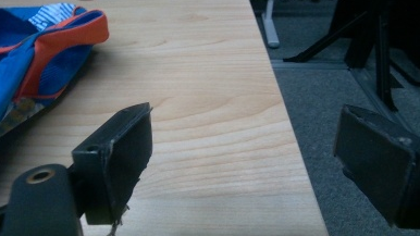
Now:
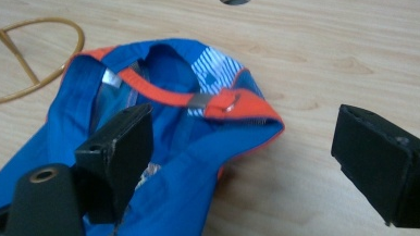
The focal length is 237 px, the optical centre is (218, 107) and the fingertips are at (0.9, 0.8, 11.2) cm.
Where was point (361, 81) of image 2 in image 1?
[200, 23]
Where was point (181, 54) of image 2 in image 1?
[19, 16]
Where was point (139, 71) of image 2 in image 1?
out of view
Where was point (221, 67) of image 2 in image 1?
[59, 13]
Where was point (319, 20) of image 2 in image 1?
out of view
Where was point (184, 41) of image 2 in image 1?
[23, 8]
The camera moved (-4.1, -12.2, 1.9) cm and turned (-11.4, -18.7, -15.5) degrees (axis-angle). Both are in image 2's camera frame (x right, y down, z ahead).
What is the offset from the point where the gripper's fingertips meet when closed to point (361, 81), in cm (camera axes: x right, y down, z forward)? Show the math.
In image 1: (200, 23)
Lens distortion: small
Without the rotation = (200, 23) rotated by (11.4, 18.7, 15.5) degrees = (314, -31)
Shift in y = -31 - 81 = -112 px
Pixels from centre = -31 - 107 = -138 px
Depth = (focal length * move down - pixels from centre * move ahead) / shift = (237 * (-12.2) - (-138) * 1.9) / (-112) = (-2891.4 - (-262.2)) / (-112) = -2629.2 / (-112) = 23.5 cm
Right of the camera = (x - centre x) * depth / focal length = (361 - 218) * 23.5 / 237 = 14.2 cm
Down from the camera = (y - centre y) * depth / focal length = (81 - 107) * 23.5 / 237 = -2.6 cm
From the fingertips = (right, down, depth) - fingertips = (14.2, -2.6, 23.5) - (0.9, 0.8, 11.2) = (13.3, -3.4, 12.3) cm
Would closing now pinch that exact spot? no
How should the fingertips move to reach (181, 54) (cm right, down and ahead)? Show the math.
In image 1: (19, 16)
Lens distortion: small
Without the rotation = (19, 16) rotated by (11.4, 18.7, 15.5) degrees = (144, -59)
Shift in y = -59 - 54 = -113 px
Pixels from centre = -59 - 107 = -166 px
Depth = (focal length * move down - pixels from centre * move ahead) / shift = (237 * (-12.2) - (-166) * 1.9) / (-113) = (-2891.4 - (-315.4)) / (-113) = -2576 / (-113) = 22.8 cm
Right of the camera = (x - centre x) * depth / focal length = (181 - 218) * 22.8 / 237 = -3.6 cm
Down from the camera = (y - centre y) * depth / focal length = (54 - 107) * 22.8 / 237 = -5.1 cm
From the fingertips = (right, down, depth) - fingertips = (-3.6, -5.1, 22.8) - (0.9, 0.8, 11.2) = (-4.5, -5.9, 11.6) cm
Would closing now pinch that exact spot? no
